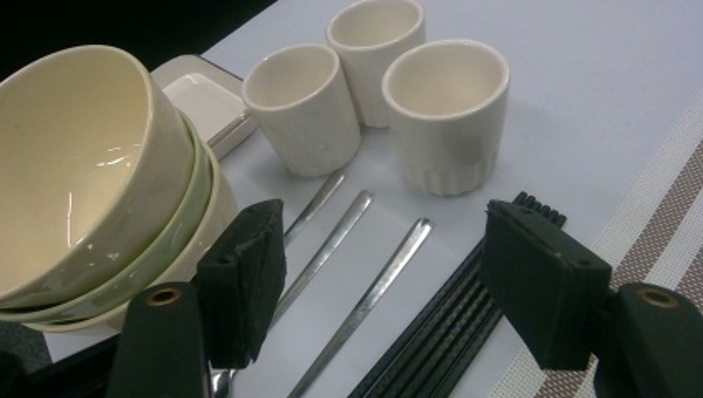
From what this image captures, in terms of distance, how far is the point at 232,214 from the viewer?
20.2 cm

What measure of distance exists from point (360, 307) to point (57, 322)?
13.8 cm

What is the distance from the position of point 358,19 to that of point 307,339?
20.9 cm

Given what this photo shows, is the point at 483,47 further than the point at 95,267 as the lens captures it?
Yes

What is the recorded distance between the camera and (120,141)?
20.6cm

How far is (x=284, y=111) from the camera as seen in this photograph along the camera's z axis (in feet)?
0.662

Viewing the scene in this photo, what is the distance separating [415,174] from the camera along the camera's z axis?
0.702 feet

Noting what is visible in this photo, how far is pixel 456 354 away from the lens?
0.557 feet

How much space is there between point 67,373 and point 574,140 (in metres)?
0.258

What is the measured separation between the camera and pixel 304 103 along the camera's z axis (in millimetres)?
200

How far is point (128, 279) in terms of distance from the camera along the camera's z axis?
5.93 inches

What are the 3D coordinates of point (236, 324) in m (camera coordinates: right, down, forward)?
(-0.022, 0.024, 0.070)

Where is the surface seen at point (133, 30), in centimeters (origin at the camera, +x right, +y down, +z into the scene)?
(-26.4, -20.4, 43.4)

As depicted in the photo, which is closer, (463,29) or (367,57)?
(367,57)

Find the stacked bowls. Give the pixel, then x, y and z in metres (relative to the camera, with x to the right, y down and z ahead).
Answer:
(90, 181), at (-0.149, -0.010, 0.205)

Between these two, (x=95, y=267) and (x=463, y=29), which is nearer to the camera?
(x=95, y=267)

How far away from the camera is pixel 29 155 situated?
190 millimetres

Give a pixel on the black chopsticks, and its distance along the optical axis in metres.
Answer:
(448, 330), 0.177 metres

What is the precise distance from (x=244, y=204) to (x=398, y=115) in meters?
0.135
